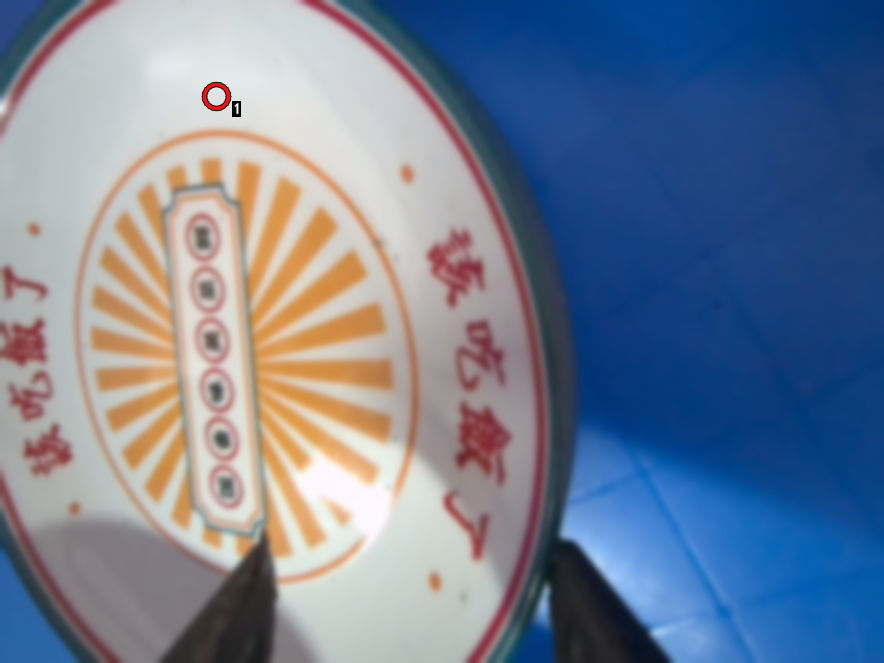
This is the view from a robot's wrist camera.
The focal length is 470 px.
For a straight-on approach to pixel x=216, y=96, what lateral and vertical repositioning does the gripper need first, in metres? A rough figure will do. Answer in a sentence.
Aiming the tool tip at pixel x=216, y=96 without moving forward requires 0.05 m to the left and 0.08 m up.

